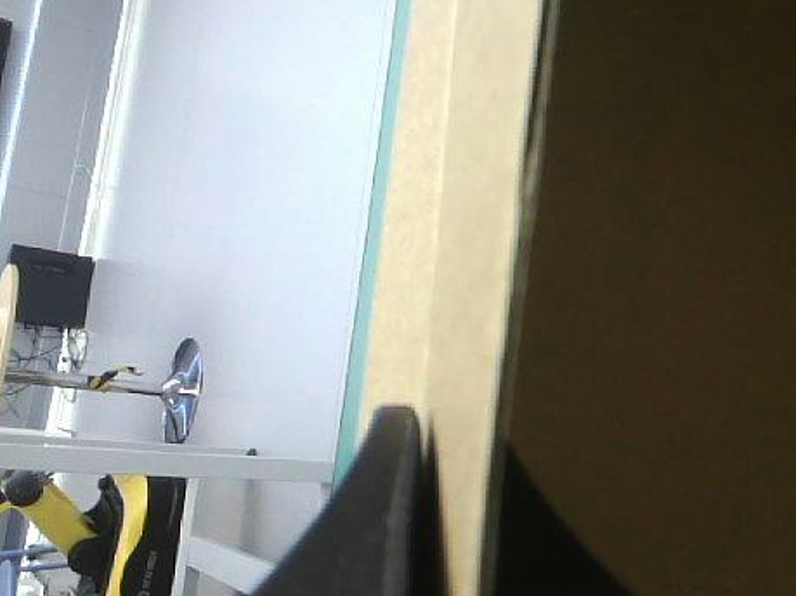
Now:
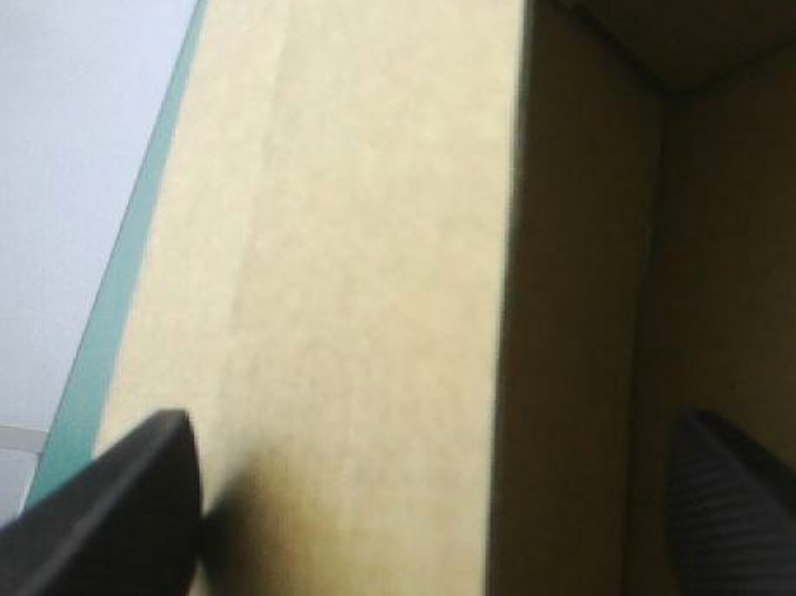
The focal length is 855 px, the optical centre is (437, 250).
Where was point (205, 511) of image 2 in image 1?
on the gripper
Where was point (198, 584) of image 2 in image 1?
on the gripper
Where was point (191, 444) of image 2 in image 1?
on the gripper
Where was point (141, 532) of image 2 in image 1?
on the gripper
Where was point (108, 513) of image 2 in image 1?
on the gripper
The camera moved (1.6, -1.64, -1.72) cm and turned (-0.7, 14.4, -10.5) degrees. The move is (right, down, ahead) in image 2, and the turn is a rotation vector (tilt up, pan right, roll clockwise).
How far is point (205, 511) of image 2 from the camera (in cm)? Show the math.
In image 1: it moves with the camera, so can't triangulate
Estimated depth ≈ 12.4 cm
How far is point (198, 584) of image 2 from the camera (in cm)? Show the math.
In image 1: it moves with the camera, so can't triangulate
Estimated depth ≈ 12.0 cm
